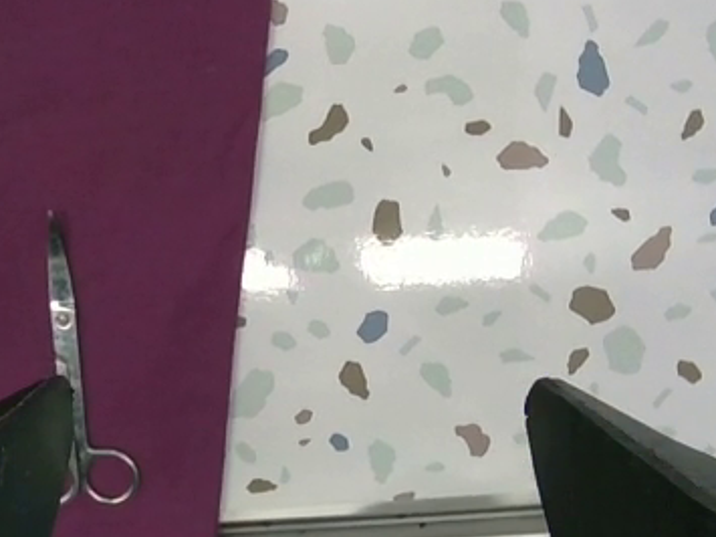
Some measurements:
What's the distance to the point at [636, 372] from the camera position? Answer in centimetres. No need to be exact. 36
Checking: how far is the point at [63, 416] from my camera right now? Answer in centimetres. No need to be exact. 14
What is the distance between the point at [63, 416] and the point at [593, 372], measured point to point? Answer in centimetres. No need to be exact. 27
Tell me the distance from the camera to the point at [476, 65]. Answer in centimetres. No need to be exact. 32
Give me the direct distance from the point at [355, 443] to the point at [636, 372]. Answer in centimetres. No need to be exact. 13
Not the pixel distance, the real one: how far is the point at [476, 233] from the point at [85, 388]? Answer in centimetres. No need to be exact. 18
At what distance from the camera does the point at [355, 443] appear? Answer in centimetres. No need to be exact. 36
